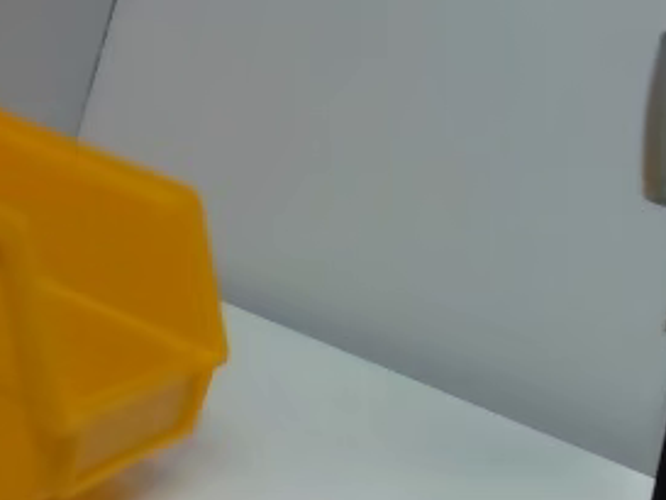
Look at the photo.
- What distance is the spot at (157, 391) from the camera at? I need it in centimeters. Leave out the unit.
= 55.7
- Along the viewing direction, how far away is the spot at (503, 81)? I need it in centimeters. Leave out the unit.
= 86.4
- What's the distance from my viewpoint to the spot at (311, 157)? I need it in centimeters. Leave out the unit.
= 90.1
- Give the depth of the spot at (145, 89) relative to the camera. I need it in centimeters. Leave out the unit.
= 92.3
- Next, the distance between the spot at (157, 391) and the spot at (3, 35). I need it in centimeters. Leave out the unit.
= 32.1
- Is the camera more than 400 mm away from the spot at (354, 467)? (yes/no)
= Yes.
